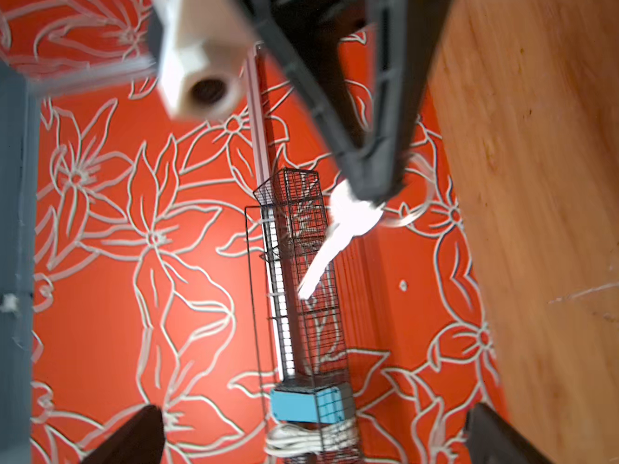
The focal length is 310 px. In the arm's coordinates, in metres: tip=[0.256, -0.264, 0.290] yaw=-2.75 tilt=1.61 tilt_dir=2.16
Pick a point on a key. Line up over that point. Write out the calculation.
Key: at (356, 215)
Where the gripper would land: right of the image
Gap right in the image ≈ -0.035 m
Gap up in the image ≈ -0.046 m
Image right, in the arm's axes = (cos(yaw), sin(yaw)) = (cos(-2.75), sin(-2.75)) = (-0.924, -0.382)
Image up, in the arm's axes = (-sin(yaw), cos(yaw)) = (0.382, -0.924)
Move = gap right × image right + gap up × image up = -0.035 × (-0.924, -0.382) + (-0.046) × (0.382, -0.924) = (0.015, 0.056) m
Goal = tip + move = (0.256, -0.264) + (0.015, 0.056) = (0.271, -0.208) m
Distance to move = √(0.015² + 0.056²) = 0.058 m
Lined up already (within 0.02 m)? 0.058 ≥ 0.02, so no
